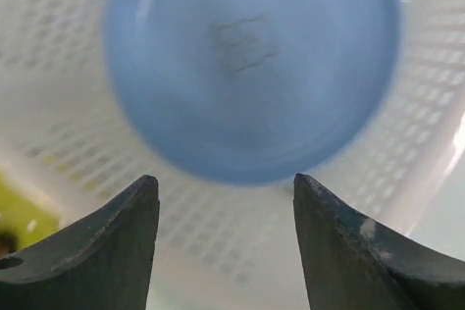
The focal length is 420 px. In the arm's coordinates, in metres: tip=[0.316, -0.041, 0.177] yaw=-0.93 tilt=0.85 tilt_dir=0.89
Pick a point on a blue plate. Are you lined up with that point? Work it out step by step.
Blue plate: at (254, 34)
Going straight down, the gripper lands at: (287, 144)
Offset right in the picture ≈ -0.024 m
Offset up in the picture ≈ 0.079 m
Picture right, in the arm's axes = (cos(yaw), sin(yaw)) = (cos(-0.93), sin(-0.93)) = (0.598, -0.802)
Picture up, in the arm's axes = (-sin(yaw), cos(yaw)) = (0.802, 0.598)
Move = offset right · picture right + offset up · picture up = -0.024 · (0.598, -0.802) + 0.079 · (0.802, 0.598) = (0.049, 0.066) m
Target = tip + move = (0.316, -0.041) + (0.049, 0.066) = (0.365, 0.025) m
Length of the move = √(0.049² + 0.066²) = 0.082 m
Lined up (within 0.02 m)? 0.082 ≥ 0.02, so no
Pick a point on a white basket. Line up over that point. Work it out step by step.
White basket: at (455, 24)
Going straight down, the gripper lands at: (287, 144)
Offset right in the picture ≈ 0.097 m
Offset up in the picture ≈ 0.073 m
Picture right, in the arm's axes = (cos(yaw), sin(yaw)) = (cos(-0.93), sin(-0.93)) = (0.598, -0.802)
Picture up, in the arm's axes = (-sin(yaw), cos(yaw)) = (0.802, 0.598)
Move = offset right · picture right + offset up · picture up = 0.097 · (0.598, -0.802) + 0.073 · (0.802, 0.598) = (0.117, -0.034) m
Target = tip + move = (0.316, -0.041) + (0.117, -0.034) = (0.433, -0.075) m
Length of the move = √(0.117² + (-0.034)²) = 0.122 m
Lined up before moving (within 0.02 m)? 0.122 ≥ 0.02, so no
